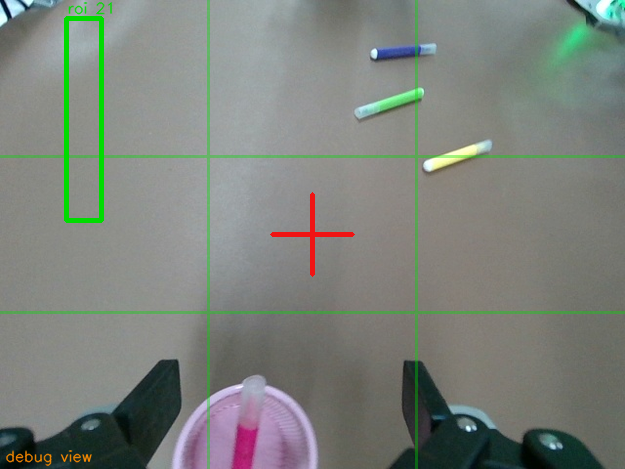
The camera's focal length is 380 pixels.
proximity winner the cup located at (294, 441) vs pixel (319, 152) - the cup located at (294, 441)
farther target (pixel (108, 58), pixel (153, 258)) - pixel (108, 58)
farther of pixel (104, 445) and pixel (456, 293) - pixel (456, 293)
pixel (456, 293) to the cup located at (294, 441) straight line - 25.6 centimetres
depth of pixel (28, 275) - 34.9 centimetres
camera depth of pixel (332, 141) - 51.1 centimetres
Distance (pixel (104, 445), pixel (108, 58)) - 53.6 centimetres
